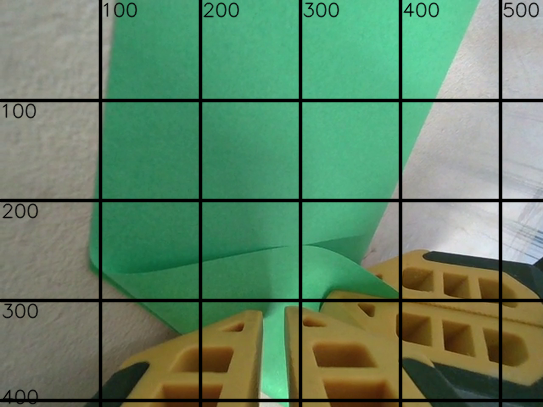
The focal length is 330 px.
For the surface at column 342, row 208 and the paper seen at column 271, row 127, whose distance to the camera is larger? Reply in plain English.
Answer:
From the camera's viewpoint, the farther of the surface at column 342, row 208 and the paper seen at column 271, row 127 is the surface at column 342, row 208.
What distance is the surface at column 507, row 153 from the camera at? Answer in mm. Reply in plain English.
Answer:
The distance from the camera to the surface at column 507, row 153 is 208 mm.
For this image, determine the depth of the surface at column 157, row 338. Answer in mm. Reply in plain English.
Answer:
Seen from the camera, the surface at column 157, row 338 lies at a depth of 77 mm.
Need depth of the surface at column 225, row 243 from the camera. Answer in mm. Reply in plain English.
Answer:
The distance from the camera to the surface at column 225, row 243 is 79 mm.
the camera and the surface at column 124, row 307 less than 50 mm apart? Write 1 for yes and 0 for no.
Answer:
0
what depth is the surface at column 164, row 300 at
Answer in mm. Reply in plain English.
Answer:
The surface at column 164, row 300 is at a depth of 71 mm.
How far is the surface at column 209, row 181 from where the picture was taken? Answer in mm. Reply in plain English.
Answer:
The estimated depth of the surface at column 209, row 181 from the camera is 69 mm.
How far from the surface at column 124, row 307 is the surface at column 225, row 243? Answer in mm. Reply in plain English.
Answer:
Measured in 3D, the distance from the surface at column 225, row 243 to the surface at column 124, row 307 is 25 mm.
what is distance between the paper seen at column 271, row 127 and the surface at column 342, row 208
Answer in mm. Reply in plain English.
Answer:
The distance of the paper seen at column 271, row 127 from the surface at column 342, row 208 is about 44 mm.
